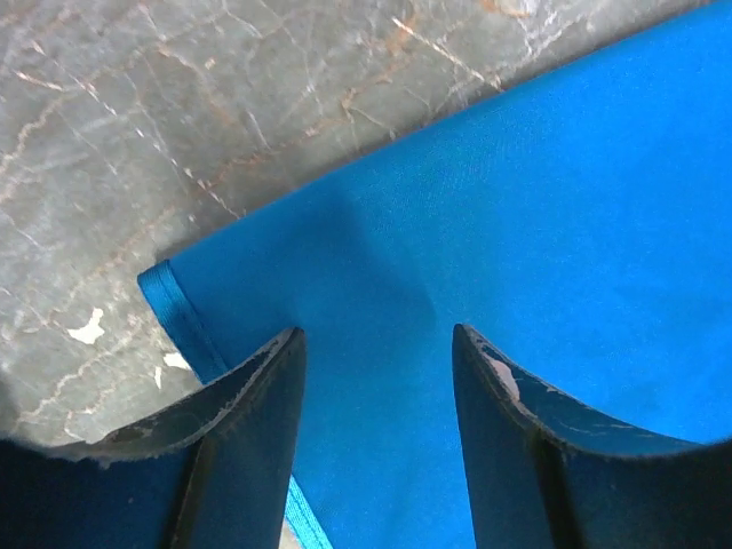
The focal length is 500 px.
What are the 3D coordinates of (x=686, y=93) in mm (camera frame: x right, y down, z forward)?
(108, -61, 162)

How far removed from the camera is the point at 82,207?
0.434 feet

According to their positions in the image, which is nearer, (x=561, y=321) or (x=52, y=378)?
(x=52, y=378)

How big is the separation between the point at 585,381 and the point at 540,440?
5.03 inches

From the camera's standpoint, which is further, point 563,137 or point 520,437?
point 563,137

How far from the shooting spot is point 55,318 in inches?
5.39

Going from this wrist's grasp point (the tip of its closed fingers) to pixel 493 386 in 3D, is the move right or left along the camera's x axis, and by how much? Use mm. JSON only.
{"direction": "right", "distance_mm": 22}

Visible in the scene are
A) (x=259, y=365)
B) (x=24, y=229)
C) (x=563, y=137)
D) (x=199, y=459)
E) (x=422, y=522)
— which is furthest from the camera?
(x=422, y=522)

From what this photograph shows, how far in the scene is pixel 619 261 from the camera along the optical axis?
0.172 metres

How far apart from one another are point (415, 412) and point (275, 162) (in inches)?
3.68

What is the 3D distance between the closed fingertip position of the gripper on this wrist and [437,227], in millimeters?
40

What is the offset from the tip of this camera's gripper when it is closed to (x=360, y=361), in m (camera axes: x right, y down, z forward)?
(-0.004, 0.009, 0.010)

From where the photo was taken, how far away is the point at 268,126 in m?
0.138

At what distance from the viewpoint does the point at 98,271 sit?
0.448 feet

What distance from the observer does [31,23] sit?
0.396 ft

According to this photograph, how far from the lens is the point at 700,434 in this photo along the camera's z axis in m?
0.198

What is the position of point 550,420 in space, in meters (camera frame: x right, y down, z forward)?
(0.030, 0.024, 0.079)

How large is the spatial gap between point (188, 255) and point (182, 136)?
3.2 centimetres

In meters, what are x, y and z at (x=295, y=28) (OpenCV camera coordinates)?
(-0.019, -0.067, 0.134)

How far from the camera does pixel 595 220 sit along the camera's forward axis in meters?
0.166

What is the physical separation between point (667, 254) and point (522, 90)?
0.271ft

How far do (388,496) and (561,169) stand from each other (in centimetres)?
12.6

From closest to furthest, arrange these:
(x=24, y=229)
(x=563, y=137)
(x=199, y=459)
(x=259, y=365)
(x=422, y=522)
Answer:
(x=199, y=459), (x=259, y=365), (x=24, y=229), (x=563, y=137), (x=422, y=522)

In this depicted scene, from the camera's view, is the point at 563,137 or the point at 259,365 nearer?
the point at 259,365

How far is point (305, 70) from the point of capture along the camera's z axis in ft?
0.449

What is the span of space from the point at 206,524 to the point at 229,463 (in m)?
0.011

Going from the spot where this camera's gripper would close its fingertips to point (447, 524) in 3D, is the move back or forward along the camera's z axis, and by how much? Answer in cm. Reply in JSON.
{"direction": "forward", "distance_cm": 3.2}
